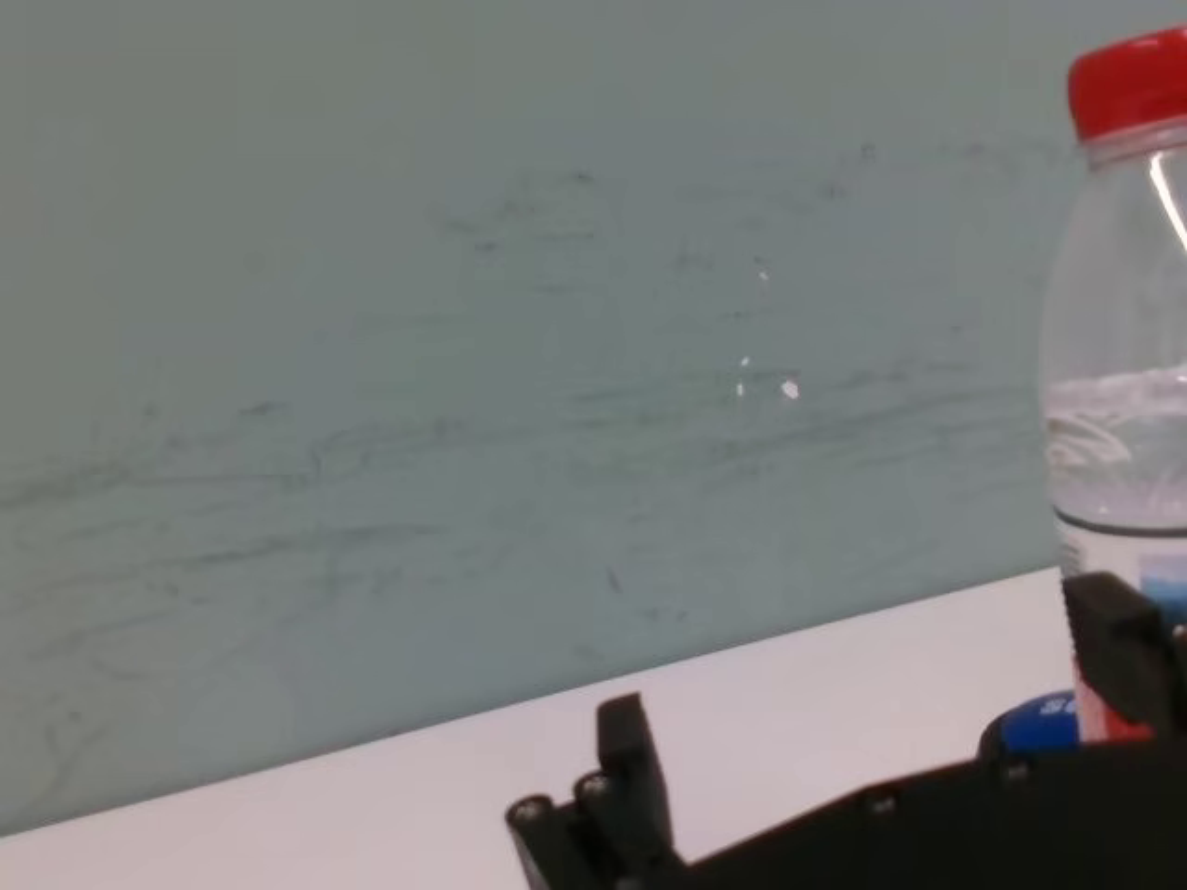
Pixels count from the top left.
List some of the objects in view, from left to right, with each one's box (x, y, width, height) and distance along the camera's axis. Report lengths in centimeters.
- blue object: [981, 690, 98, 66], 34.4 cm
- clear plastic bottle: [1042, 28, 145, 712], 23.9 cm

